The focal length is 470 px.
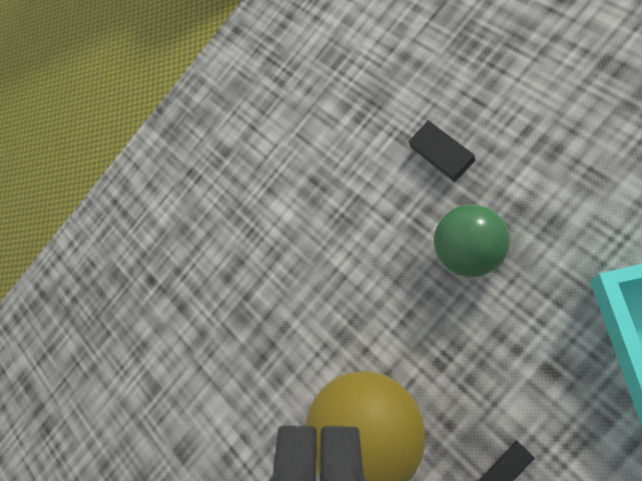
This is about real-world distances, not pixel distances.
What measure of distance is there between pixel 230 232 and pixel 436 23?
0.706 ft

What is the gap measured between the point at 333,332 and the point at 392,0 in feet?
0.822

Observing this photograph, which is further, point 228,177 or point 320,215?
point 228,177

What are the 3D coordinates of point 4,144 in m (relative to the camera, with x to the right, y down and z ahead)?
(-1.201, -0.364, 1.790)

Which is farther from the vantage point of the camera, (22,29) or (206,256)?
(22,29)

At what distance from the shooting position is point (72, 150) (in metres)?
1.662

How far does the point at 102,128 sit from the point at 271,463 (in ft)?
5.259

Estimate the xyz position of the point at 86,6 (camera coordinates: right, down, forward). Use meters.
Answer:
(-0.896, -0.893, 1.804)

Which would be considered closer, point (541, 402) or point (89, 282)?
point (541, 402)

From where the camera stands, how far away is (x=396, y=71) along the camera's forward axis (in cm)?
34.2

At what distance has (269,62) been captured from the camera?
1.251 feet

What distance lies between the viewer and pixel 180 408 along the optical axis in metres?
0.341

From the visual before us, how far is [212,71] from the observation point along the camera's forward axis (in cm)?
39.9

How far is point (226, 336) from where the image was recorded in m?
0.341

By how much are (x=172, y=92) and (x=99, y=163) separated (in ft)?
4.454

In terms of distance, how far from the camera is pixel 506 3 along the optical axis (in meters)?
0.325

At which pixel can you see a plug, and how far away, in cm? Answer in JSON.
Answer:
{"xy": [508, 466], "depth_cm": 26.0}

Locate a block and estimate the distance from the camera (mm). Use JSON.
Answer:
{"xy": [441, 150], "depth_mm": 306}

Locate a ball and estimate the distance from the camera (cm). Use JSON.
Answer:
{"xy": [377, 423], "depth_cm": 23.4}

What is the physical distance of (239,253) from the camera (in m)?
0.353
